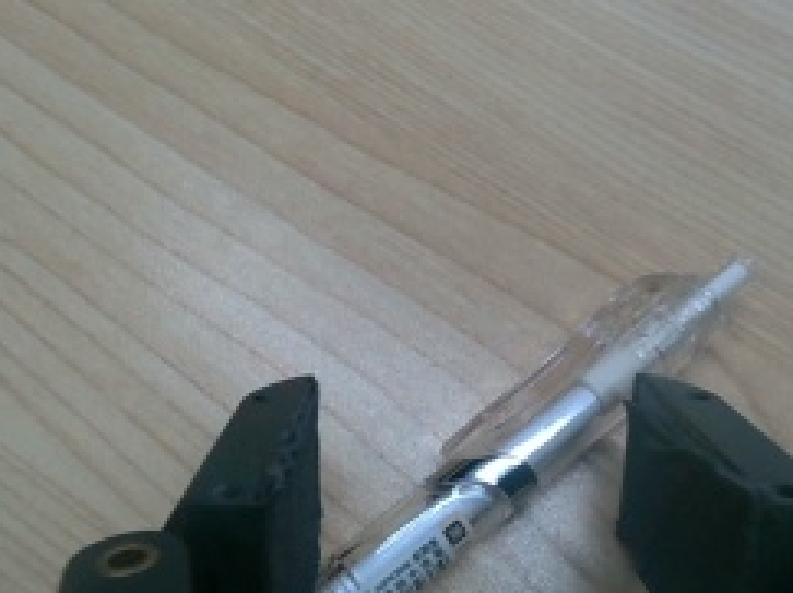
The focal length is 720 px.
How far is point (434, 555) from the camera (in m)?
0.099
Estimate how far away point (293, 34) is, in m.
0.153
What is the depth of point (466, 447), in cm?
10.9
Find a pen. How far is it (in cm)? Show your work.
Location: (525, 437)
Endpoints: (443, 462), (499, 526)
Size in the image = sqrt((499 - 443)**2 + (526 - 462)**2) = 85 px
Real size ~ 1.2 cm
Depth = focal length * real size / size in the image = 720 * 1.2 / 85 = 10.2 cm
